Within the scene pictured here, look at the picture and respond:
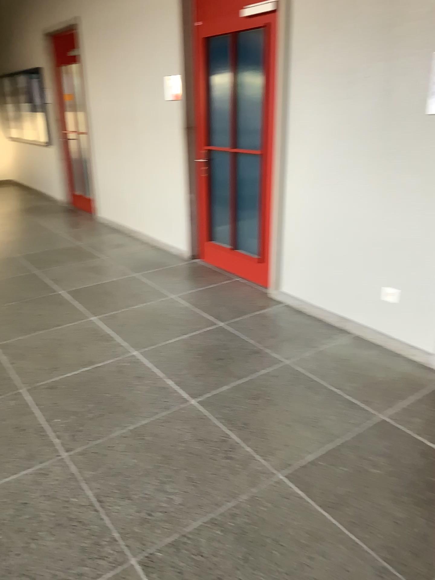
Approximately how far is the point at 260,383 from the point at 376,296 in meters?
1.00

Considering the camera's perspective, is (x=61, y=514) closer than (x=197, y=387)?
Yes

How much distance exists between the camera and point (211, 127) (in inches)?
170

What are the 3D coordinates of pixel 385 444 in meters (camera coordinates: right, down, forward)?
(0.77, 0.72, 2.22)

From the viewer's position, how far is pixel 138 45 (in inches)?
189

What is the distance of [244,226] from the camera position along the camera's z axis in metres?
4.22

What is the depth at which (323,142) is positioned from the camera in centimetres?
322

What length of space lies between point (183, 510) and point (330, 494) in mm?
591

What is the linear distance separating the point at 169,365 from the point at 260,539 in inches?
52.4

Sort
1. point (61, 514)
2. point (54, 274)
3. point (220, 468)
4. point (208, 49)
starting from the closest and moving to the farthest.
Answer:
point (61, 514) < point (220, 468) < point (208, 49) < point (54, 274)

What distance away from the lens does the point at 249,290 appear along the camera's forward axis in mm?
4086

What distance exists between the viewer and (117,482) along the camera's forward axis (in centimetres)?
202

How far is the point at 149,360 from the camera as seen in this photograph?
298cm

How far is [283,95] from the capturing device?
349 cm

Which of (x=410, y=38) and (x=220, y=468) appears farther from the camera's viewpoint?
(x=410, y=38)

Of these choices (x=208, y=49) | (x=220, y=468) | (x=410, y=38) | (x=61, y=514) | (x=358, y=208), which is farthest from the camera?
(x=208, y=49)

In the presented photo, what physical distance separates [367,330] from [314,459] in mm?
1325

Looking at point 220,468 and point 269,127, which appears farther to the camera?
point 269,127

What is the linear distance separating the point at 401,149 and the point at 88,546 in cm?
250

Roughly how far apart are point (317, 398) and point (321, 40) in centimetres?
221

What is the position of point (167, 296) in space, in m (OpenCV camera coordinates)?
(-0.42, 0.07, 3.96)

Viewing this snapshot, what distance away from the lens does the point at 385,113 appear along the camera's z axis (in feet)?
9.17

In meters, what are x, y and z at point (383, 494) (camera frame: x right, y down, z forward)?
(0.66, 0.83, 1.94)
